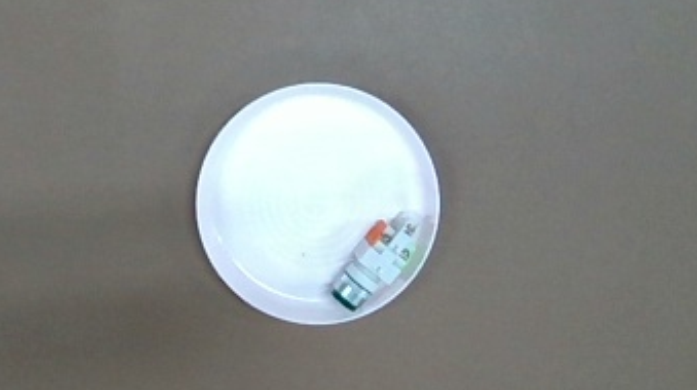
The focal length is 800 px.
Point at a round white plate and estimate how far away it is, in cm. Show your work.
Location: (317, 161)
Edges: (196, 204), (438, 204)
Span in the image = 438 - 196 = 242 px
True span: about 18.4 cm
Distance from the camera = focal length * true span / span in the image = 800 * 18.4 / 242 = 60.8 cm
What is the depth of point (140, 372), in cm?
62.9
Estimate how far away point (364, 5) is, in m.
0.61
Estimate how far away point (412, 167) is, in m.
0.61
